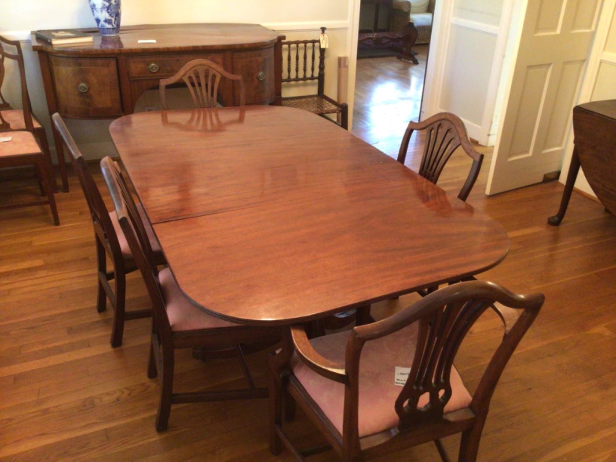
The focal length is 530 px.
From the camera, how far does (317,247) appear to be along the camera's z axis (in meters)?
1.44

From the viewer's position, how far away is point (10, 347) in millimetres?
2055

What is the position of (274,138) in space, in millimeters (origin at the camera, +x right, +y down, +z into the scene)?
(-140, -385, 2217)

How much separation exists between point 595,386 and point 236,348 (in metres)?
1.33

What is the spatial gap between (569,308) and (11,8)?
3.43 metres

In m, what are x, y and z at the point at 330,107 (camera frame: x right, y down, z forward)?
(0.16, -0.88, 3.79)

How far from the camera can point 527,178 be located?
11.7 feet

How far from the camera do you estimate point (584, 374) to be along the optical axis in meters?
2.03

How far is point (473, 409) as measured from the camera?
1323mm

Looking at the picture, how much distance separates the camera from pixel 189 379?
6.40 feet

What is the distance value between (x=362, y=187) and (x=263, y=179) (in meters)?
0.34

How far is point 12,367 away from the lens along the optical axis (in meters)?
1.96

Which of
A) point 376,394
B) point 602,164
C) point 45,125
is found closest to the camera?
point 376,394

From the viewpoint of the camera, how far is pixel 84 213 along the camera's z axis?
3049mm

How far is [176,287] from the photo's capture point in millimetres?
1702

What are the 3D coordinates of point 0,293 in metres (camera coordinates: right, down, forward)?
(-1.36, 0.27, 2.35)

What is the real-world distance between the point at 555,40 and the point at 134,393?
2937 millimetres

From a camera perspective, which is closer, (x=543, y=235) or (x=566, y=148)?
(x=543, y=235)

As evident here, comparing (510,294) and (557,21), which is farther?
(557,21)

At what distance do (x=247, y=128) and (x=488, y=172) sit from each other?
217cm

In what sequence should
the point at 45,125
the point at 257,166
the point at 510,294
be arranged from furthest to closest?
the point at 45,125, the point at 257,166, the point at 510,294

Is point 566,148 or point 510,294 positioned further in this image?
point 566,148

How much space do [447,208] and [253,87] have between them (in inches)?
78.7
